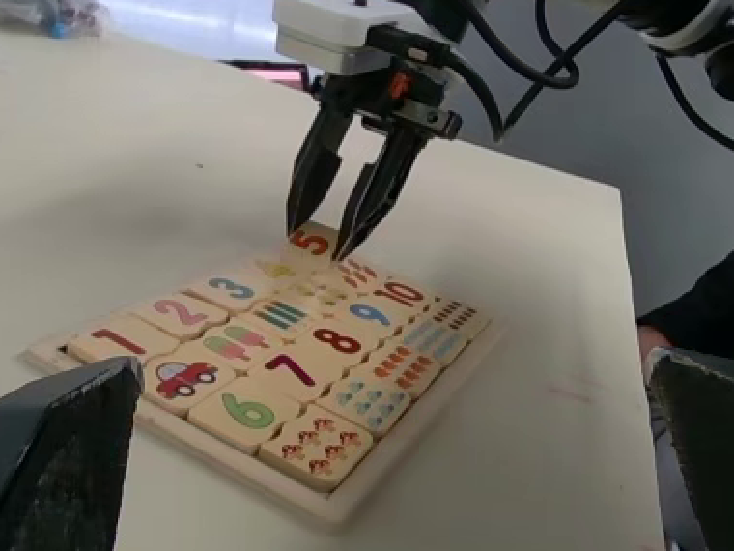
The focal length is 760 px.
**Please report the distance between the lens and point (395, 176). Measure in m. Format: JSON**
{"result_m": 0.400}

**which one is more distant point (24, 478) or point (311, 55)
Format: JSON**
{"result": "point (311, 55)"}

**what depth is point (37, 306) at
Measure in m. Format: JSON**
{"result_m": 0.288}

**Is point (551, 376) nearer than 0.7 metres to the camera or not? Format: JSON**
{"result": true}

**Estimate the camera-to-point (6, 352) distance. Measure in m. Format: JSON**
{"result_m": 0.255}

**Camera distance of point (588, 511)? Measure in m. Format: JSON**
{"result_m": 0.270}

